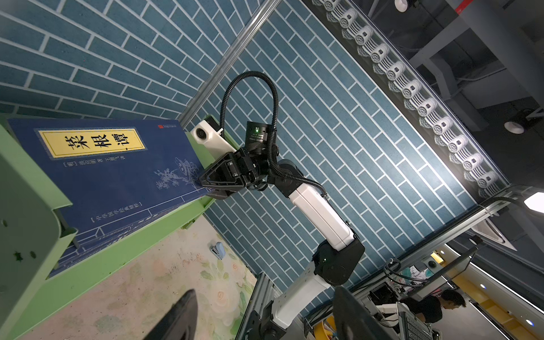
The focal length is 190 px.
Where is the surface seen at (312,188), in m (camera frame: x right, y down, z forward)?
(0.103, 0.006, 0.407)

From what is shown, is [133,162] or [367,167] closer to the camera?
[133,162]

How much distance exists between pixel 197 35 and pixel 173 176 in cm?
52.9

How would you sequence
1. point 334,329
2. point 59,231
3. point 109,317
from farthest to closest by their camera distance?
point 334,329 > point 109,317 > point 59,231

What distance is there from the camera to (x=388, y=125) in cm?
68.3

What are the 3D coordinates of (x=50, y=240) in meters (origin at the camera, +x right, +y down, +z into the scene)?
(-0.153, 0.036, 0.136)

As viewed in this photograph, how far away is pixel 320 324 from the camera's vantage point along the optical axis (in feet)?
2.868

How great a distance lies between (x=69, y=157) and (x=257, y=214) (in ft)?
2.302

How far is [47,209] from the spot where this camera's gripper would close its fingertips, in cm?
15.6

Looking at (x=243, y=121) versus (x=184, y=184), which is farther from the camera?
(x=243, y=121)

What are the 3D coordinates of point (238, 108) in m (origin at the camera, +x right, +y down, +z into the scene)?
(-0.110, -0.300, 0.797)

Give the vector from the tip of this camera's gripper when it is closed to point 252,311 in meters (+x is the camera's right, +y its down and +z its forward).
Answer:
(-0.042, 0.376, 0.601)

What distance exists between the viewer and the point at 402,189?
0.716 metres

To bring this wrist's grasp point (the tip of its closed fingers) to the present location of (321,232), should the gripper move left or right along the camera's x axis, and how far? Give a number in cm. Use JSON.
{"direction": "right", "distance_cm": 12.9}

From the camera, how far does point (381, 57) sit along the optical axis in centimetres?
65.1

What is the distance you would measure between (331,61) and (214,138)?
1.937 ft

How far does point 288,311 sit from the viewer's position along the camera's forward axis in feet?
1.649

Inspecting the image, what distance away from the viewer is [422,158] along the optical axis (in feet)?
2.231

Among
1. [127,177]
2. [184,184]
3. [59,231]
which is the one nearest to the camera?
[59,231]

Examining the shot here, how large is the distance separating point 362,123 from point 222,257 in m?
0.709

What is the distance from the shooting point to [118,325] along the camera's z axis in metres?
0.402

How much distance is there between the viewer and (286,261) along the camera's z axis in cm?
87.7

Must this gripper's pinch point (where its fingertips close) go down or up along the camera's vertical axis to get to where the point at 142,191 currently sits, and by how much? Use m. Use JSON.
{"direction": "up", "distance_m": 0.045}

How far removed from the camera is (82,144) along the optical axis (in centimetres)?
22.0

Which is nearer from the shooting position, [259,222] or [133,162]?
[133,162]

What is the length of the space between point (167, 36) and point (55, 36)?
0.241m
